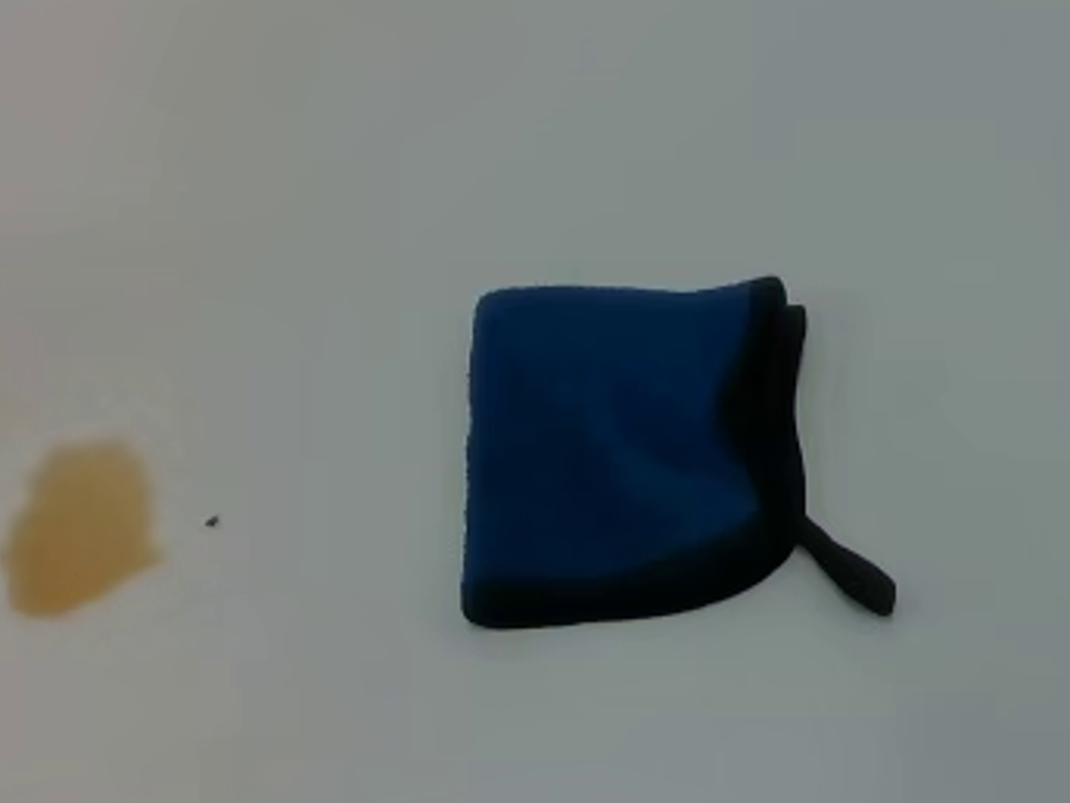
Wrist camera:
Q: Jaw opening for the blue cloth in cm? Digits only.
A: 8.4
